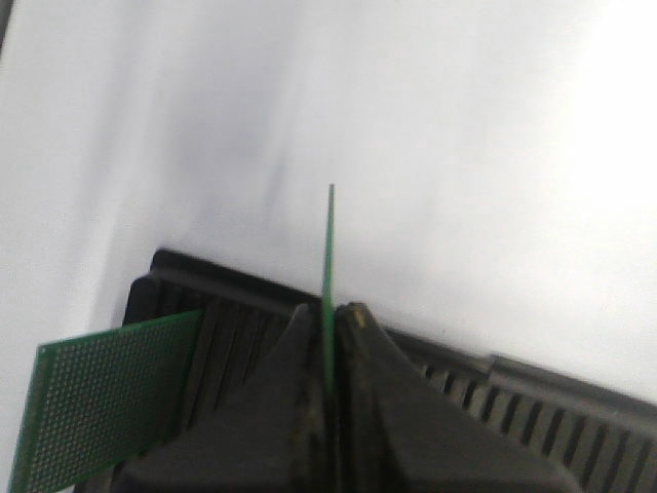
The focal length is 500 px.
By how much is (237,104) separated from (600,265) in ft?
0.645

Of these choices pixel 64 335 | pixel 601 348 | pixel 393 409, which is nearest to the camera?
pixel 393 409

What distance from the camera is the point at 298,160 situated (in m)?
0.258

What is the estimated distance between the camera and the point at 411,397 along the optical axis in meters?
0.079

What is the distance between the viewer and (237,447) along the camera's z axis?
6.2 cm

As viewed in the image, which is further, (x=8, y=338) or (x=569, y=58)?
(x=8, y=338)

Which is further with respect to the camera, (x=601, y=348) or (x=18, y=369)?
(x=18, y=369)

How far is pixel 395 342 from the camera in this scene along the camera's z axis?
0.770 feet

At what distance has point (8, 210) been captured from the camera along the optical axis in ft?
0.884

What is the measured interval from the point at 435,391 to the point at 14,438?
273 millimetres

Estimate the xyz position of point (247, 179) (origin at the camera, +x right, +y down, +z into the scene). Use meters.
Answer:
(-0.042, -0.023, 0.260)

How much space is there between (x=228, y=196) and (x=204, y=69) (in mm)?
67

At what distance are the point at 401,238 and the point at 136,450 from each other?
0.151 meters

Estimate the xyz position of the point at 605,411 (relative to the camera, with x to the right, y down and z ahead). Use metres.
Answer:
(0.122, 0.083, 0.225)

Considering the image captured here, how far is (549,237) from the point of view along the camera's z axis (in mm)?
247

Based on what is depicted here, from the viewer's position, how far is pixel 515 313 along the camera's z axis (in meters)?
0.247

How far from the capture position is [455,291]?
0.821 feet

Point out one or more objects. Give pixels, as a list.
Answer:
- board [329, 258]
